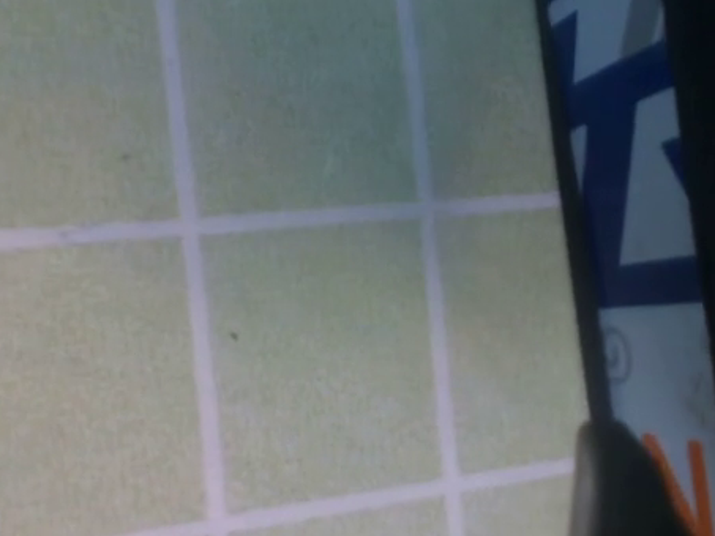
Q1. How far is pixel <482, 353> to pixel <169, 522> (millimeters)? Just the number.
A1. 59

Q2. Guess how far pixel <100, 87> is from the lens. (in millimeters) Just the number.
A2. 153

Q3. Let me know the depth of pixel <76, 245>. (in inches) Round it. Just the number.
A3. 6

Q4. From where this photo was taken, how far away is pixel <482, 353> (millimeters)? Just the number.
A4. 165

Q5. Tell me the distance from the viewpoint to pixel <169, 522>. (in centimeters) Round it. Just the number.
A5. 15

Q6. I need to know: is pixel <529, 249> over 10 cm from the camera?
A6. Yes

